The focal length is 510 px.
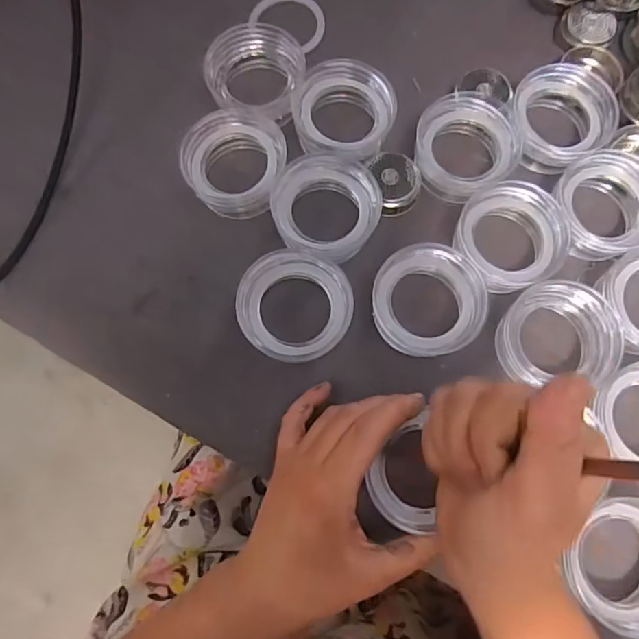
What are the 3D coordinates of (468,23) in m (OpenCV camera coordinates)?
(0.116, -0.229, 0.396)

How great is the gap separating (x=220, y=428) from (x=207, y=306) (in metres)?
0.08

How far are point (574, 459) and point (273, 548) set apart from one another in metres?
0.15

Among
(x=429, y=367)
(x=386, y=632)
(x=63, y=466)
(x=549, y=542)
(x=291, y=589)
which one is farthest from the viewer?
(x=63, y=466)

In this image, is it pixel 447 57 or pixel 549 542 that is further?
pixel 447 57

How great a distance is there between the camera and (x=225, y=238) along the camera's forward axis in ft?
1.20

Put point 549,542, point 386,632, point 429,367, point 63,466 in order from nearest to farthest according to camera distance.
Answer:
point 549,542 → point 429,367 → point 386,632 → point 63,466

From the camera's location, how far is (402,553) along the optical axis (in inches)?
10.49

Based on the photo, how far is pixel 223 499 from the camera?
1.341 feet

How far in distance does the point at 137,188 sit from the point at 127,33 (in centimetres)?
12.2

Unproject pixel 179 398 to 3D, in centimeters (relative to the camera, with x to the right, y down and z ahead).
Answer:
(-8.9, 5.0, 32.3)

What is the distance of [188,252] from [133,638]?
232 millimetres

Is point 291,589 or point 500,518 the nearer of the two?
point 500,518

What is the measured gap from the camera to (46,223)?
348 millimetres

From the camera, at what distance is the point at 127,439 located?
3.882ft

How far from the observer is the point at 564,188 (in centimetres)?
33.3

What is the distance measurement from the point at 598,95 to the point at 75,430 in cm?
110.4

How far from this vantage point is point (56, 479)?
1.01m

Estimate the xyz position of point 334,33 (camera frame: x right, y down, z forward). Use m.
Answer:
(0.011, -0.219, 0.392)

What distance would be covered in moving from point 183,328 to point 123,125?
6.25 inches

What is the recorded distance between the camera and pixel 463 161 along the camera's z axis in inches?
14.48

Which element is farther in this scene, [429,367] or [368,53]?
[368,53]

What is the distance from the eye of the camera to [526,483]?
17.9 cm
